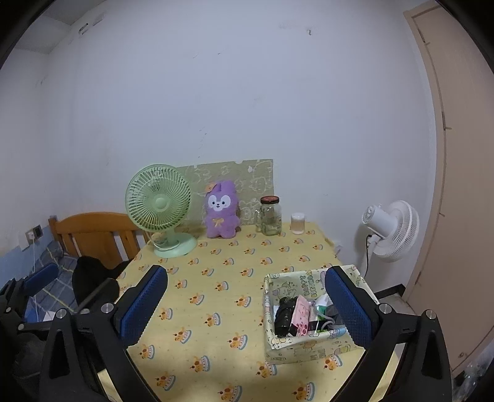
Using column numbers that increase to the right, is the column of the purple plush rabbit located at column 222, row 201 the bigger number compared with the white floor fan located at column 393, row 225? no
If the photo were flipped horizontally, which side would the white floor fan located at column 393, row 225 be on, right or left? left
